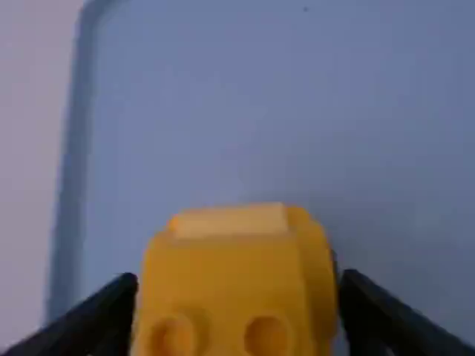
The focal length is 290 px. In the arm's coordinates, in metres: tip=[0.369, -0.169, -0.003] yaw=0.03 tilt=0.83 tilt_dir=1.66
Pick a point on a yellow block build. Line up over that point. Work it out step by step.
Yellow block build: pixel (229, 268)
Spot straight below the gripper: (240, 288)
Error right in the picture ≈ -0.001 m
Error up in the picture ≈ 0.004 m
Picture right, in the arm's axes = (cos(yaw), sin(yaw)) = (cos(0.03), sin(0.03)) = (1.000, 0.030)
Picture up, in the arm's axes = (-sin(yaw), cos(yaw)) = (-0.030, 1.000)
Move = error right × picture right + error up × picture up = -0.001 × (1.000, 0.030) + 0.004 × (-0.030, 1.000) = (-0.001, 0.004) m
New position = tip + move = (0.369, -0.169) + (-0.001, 0.004) = (0.368, -0.165) m
Length of the move = √((-0.001)² + 0.004²) = 0.004 m
Lined up already (within 0.02 m)? 0.004 < 0.02, so yes
